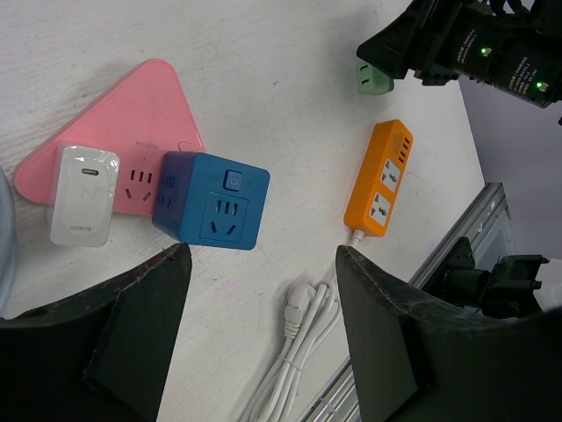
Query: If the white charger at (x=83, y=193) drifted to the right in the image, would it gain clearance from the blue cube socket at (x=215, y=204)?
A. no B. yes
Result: A
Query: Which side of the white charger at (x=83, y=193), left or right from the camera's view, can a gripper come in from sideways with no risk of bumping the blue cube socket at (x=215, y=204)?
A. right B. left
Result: B
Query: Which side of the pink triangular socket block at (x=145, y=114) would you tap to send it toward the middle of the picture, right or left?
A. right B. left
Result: B
